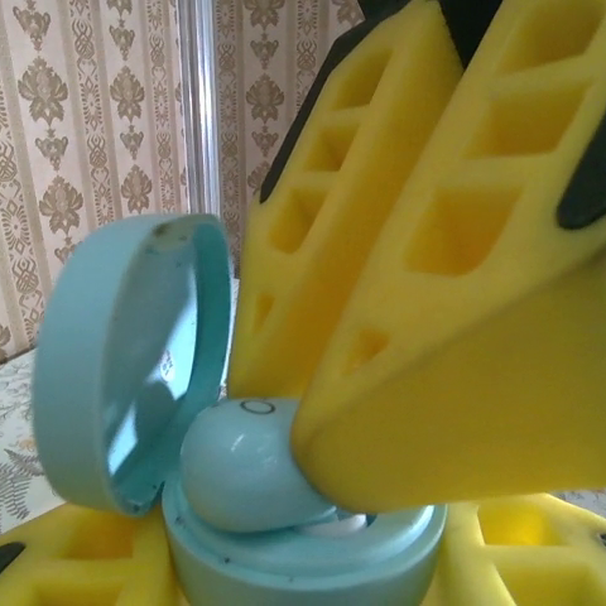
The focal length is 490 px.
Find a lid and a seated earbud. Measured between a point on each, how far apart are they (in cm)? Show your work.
Lid: at (115, 289), depth ≈ 6.1 cm
Seated earbud: at (244, 485), depth ≈ 5.7 cm
Offset across the image ≈ 2.8 cm
Depth offset = 6.1 − 5.7 = 0.4 cm
Total distance = √(offset across the image² + depth offset²) = √(2.8² + 0.4²) = 2.8 cm
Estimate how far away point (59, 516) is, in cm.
7.4
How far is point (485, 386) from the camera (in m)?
0.045
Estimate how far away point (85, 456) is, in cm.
6.0
